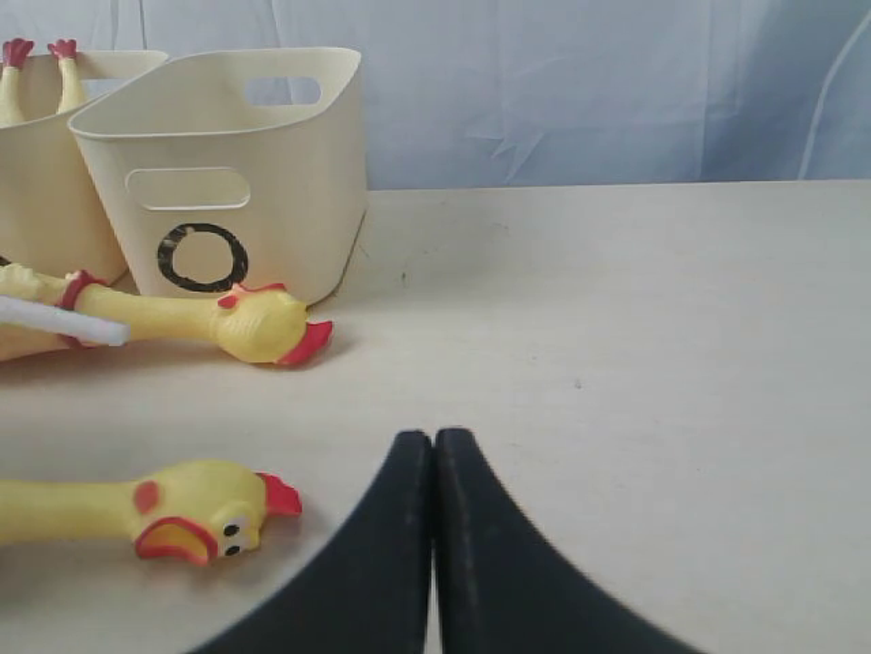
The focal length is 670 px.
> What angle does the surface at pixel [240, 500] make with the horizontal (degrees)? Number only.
42
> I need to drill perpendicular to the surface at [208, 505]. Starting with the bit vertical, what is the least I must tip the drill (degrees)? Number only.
33
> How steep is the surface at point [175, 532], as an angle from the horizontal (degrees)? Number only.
53
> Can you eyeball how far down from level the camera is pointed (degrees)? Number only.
34
